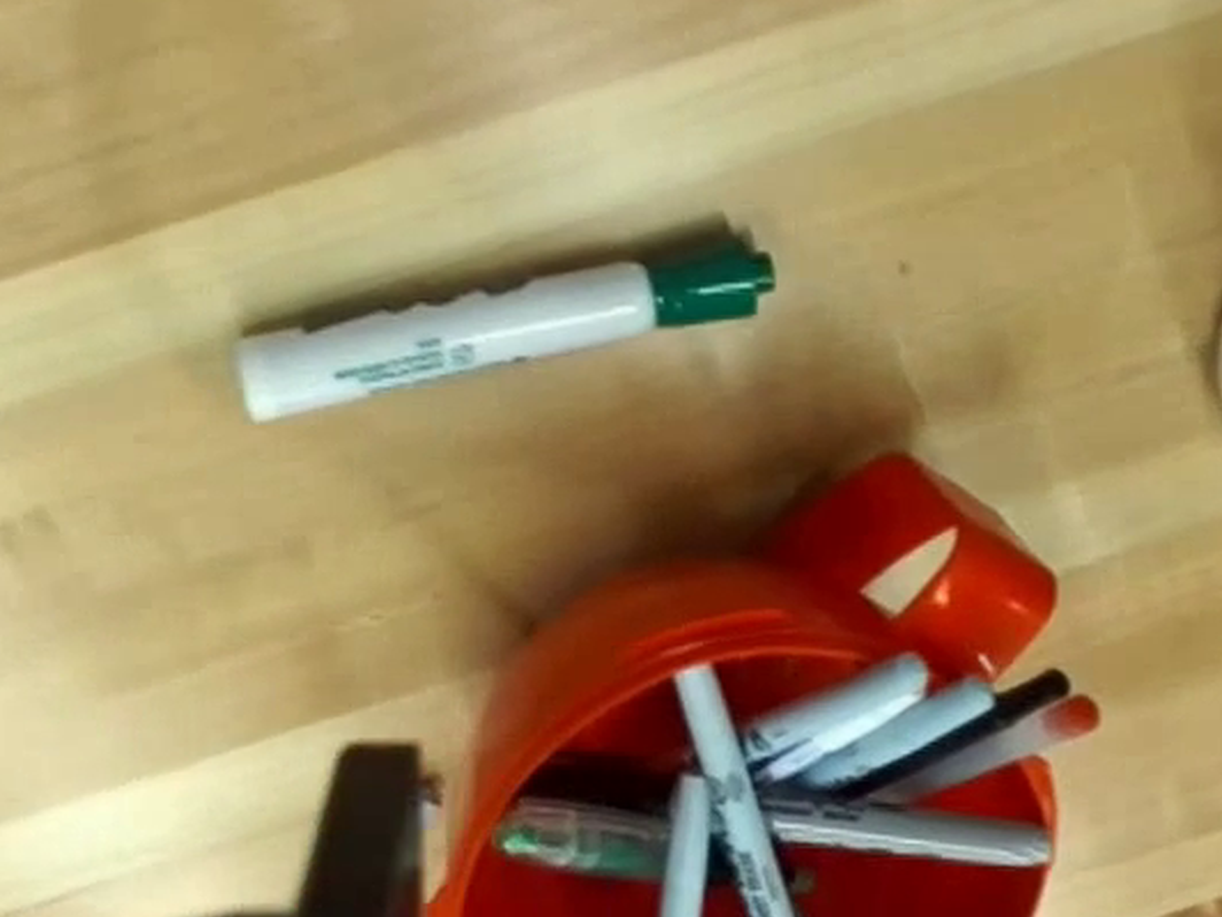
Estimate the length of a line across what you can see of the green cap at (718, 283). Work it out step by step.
Physical span ≈ 2.6 cm
Edges: (655, 294), (773, 274)
Apparent span = √((773 − 655)² + (294 − 274)²) = 120 px
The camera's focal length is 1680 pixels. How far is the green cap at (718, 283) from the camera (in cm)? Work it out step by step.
Distance = focal length × physical span ÷ apparent span = 1680 × 2.6 ÷ 120 = 36.4 cm
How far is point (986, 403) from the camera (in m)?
0.412
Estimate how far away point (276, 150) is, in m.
0.355
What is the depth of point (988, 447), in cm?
41.9
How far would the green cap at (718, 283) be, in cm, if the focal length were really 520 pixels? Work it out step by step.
Distance = focal length × physical span ÷ apparent span = 520 × 2.6 ÷ 120 = 11.3 cm
